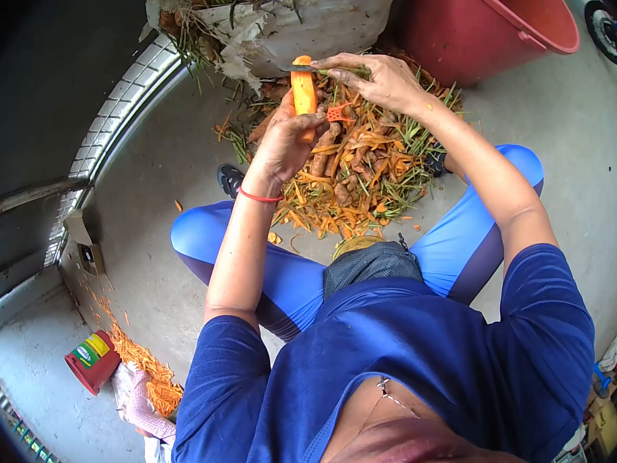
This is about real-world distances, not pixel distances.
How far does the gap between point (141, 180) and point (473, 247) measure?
1.280 metres

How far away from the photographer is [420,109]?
0.250 meters

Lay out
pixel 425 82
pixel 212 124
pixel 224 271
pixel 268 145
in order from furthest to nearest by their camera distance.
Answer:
pixel 212 124, pixel 425 82, pixel 224 271, pixel 268 145

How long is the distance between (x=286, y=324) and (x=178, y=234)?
9.93 inches

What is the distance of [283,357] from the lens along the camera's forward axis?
9.18 inches

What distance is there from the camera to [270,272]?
1.390ft

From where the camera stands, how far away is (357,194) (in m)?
0.728

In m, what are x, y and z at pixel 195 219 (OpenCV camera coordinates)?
(-0.183, -0.019, 0.351)

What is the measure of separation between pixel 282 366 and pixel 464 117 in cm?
91.1

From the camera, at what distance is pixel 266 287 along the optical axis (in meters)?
0.407

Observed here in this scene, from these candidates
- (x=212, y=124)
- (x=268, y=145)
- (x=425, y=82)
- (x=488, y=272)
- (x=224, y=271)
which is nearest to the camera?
(x=268, y=145)

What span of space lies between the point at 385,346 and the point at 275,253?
11.17 inches

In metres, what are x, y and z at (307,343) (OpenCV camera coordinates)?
(-0.002, 0.125, 0.245)

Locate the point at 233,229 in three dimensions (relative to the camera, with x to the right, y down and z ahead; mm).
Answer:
(-102, -3, 312)

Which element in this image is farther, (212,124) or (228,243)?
(212,124)

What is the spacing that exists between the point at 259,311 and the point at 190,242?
187mm

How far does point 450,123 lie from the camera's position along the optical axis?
0.783ft

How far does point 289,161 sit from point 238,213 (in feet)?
0.316

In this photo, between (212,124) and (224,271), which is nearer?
(224,271)

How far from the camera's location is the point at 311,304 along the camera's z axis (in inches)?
17.34

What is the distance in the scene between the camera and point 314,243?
0.877 m

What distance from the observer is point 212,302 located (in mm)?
313
